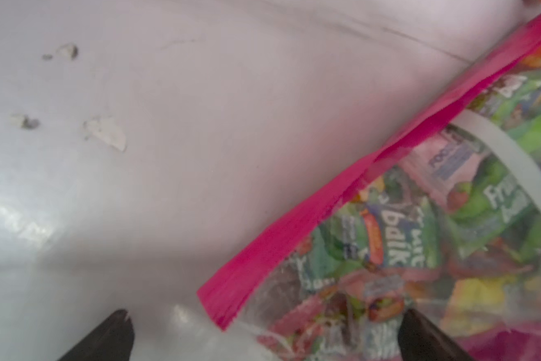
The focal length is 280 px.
Q1. What lateral correction lines the TCP up with the large magenta snack packet seen at x=496, y=225? Measure in cm.
A1. 8.6 to the right

Q2. What up/down adjustment of the end effector, in its own frame, centers it on the large magenta snack packet seen at x=496, y=225? Measure in cm.
A2. 2.5 up

Q3. How far forward must the end effector still travel before its fingertips draw even with the large magenta snack packet seen at x=496, y=225? Measure in cm.
A3. 2.1

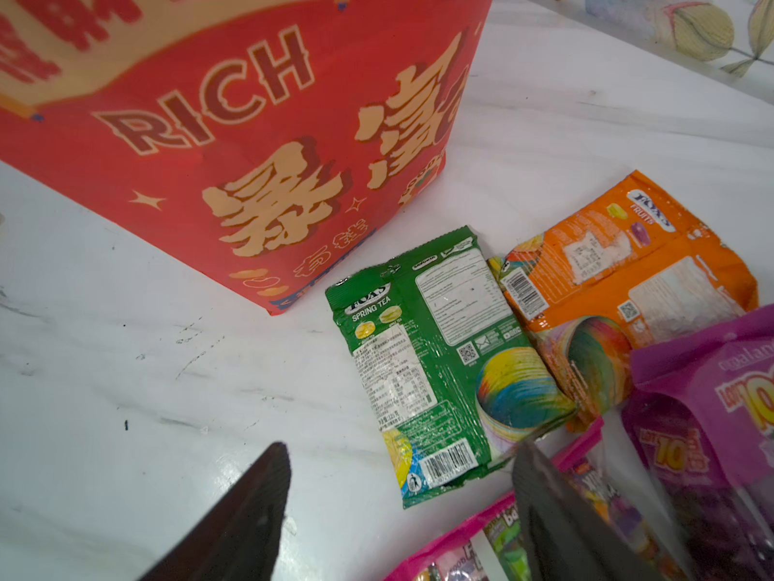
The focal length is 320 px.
Q4. What lateral correction lines the TCP up with the large magenta snack packet seen at x=750, y=412? Measure in cm.
A4. 19.5 to the right

Q5. How far forward must the end effector still travel before its fingertips draw even with the green packet seen at x=463, y=392? Measure in cm.
A5. 10.6

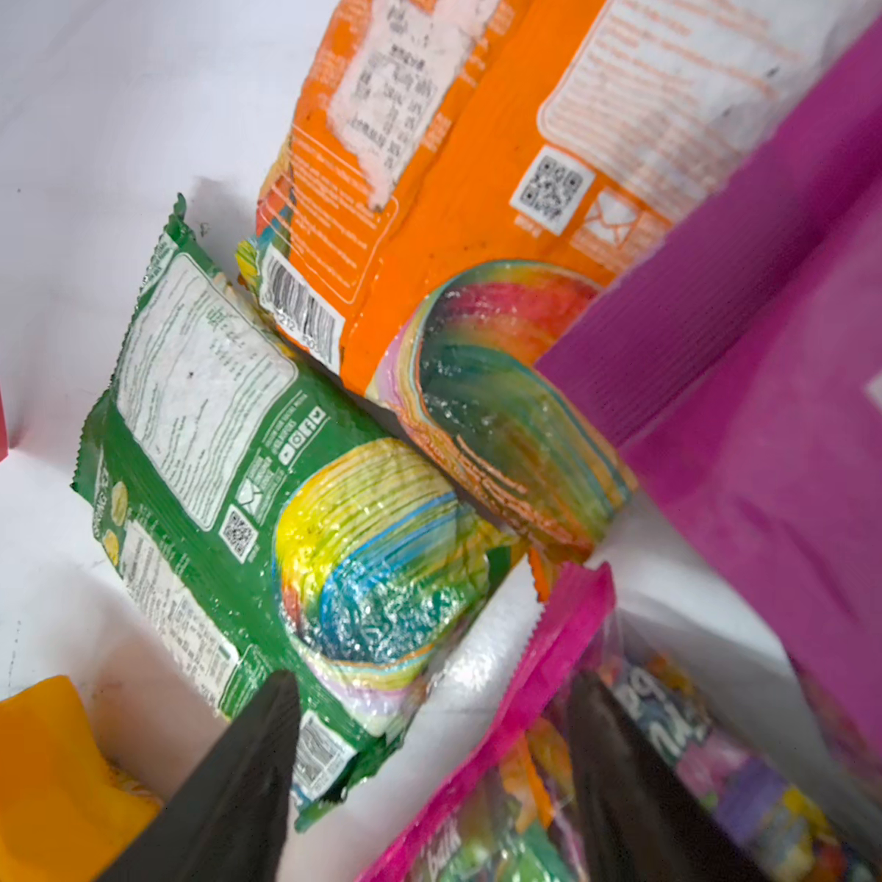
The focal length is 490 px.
Q6. What lateral correction lines the TCP up with the green packet seen at x=302, y=553? Measure in cm.
A6. 3.5 to the left

Q7. How far forward must the end effector still travel before its fingertips draw even with the green packet seen at x=302, y=553? Measure in cm.
A7. 4.0

